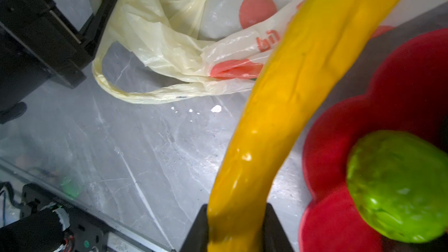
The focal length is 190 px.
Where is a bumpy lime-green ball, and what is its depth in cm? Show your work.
Pixel: (406, 183)
Endpoints: (376, 230), (427, 142)
Size in pixels = sqrt((427 - 376)**2 + (230 - 142)**2) = 102 px
True size ~ 7.0 cm
Distance from the camera = focal length * true size / size in pixels = 190 * 7.0 / 102 = 13.0 cm
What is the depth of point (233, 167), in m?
0.07
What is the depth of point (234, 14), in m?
0.22
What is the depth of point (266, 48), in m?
0.17
